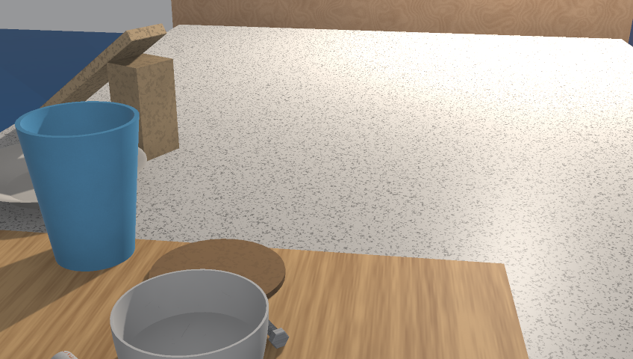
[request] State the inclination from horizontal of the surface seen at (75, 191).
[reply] 83°
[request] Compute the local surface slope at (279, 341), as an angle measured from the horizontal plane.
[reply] 90°
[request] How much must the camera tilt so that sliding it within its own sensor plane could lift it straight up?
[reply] 23°
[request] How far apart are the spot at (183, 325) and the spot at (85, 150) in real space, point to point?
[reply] 11.7 centimetres
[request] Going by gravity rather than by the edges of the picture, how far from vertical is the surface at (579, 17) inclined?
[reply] 0°
